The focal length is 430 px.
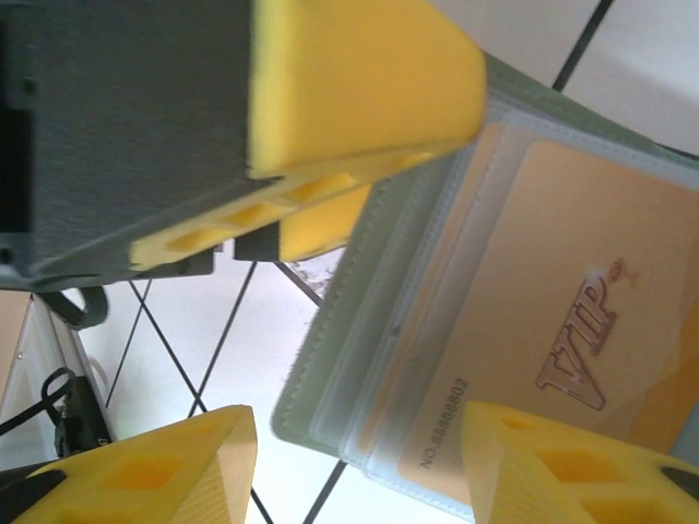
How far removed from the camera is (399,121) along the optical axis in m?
0.06

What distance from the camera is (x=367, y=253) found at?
0.314 feet

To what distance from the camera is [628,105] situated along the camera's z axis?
11.7cm

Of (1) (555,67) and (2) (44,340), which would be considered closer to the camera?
(1) (555,67)

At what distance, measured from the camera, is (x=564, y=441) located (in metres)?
0.07

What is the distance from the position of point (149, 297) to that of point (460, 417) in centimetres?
26.8

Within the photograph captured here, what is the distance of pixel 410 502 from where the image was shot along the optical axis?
15.0cm

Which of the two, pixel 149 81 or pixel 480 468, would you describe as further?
pixel 480 468

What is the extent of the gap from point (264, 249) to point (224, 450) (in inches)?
2.88

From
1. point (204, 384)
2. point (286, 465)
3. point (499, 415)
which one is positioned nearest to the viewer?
point (499, 415)

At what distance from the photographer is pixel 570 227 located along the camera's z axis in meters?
0.09

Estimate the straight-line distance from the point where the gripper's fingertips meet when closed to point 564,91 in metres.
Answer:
0.11

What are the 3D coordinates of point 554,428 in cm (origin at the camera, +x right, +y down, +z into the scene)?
(3.6, 2.8, 7.5)

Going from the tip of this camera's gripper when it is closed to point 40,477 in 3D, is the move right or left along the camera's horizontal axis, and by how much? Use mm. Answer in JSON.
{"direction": "left", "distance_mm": 47}

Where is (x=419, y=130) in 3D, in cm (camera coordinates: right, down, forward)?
(1.0, -2.0, 6.3)

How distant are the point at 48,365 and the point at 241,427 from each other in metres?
0.46

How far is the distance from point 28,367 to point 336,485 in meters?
0.49

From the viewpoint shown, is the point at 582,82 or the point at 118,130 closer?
the point at 118,130

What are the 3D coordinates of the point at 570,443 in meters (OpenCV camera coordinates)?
(0.037, 0.029, 0.070)

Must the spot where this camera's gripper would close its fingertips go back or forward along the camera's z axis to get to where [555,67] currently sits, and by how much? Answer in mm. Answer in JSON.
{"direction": "forward", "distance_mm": 38}

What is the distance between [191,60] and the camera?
5.3 cm

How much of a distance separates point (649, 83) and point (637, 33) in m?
0.01

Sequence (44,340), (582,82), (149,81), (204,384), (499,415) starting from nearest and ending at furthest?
(149,81) < (499,415) < (582,82) < (204,384) < (44,340)

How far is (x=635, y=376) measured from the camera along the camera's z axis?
0.09m

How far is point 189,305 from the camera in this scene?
265 millimetres

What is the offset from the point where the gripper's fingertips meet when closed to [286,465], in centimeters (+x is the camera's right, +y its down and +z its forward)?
(-3.0, 5.5, 10.1)
